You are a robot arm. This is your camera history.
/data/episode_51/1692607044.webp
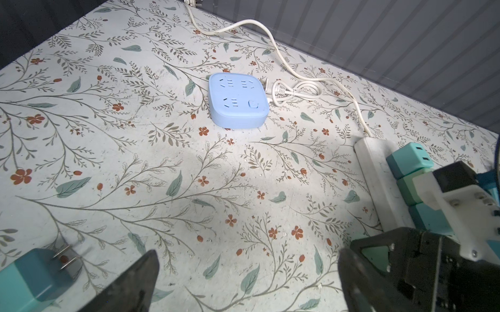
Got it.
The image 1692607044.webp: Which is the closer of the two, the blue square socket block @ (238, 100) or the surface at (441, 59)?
the blue square socket block @ (238, 100)
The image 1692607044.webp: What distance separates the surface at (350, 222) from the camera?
0.280 metres
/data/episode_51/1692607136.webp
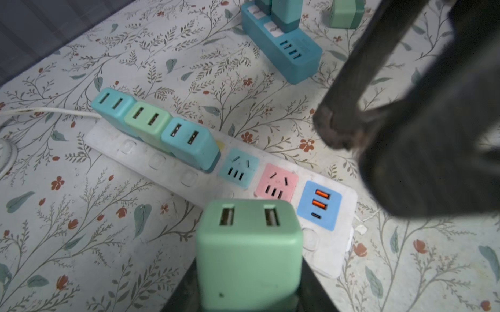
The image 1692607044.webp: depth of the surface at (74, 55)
0.291 metres
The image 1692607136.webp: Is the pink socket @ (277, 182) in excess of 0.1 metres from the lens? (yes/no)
yes
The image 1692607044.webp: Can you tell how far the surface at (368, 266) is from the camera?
0.080 metres
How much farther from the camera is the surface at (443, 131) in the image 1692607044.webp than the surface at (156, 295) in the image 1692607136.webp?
0.307 metres
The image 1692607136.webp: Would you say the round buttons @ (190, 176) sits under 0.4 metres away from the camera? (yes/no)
yes
